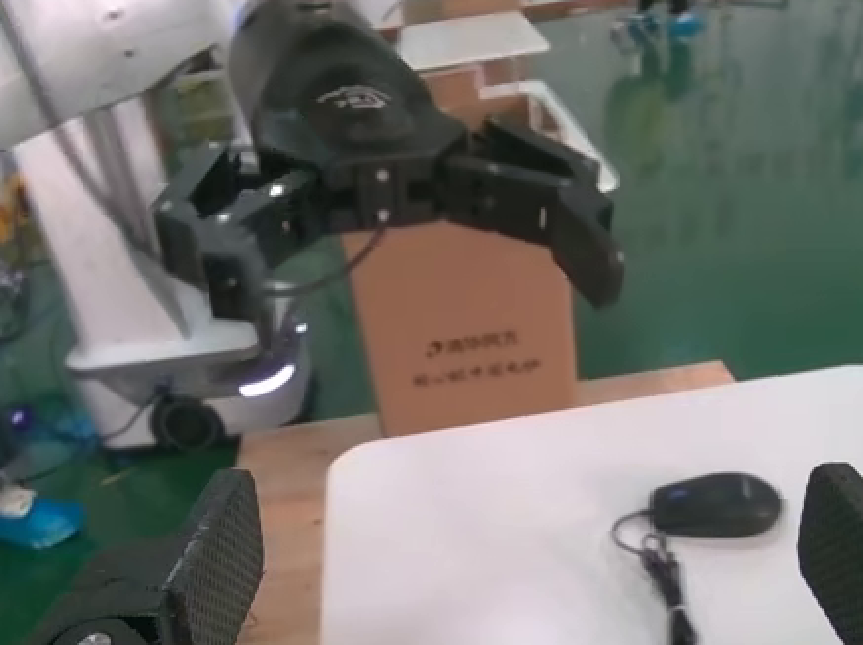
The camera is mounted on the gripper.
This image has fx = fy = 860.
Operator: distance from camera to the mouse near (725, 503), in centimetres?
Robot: The mouse near (725, 503) sits about 66.2 cm away.
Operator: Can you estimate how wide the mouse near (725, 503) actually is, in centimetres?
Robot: Close to 5.0 cm.
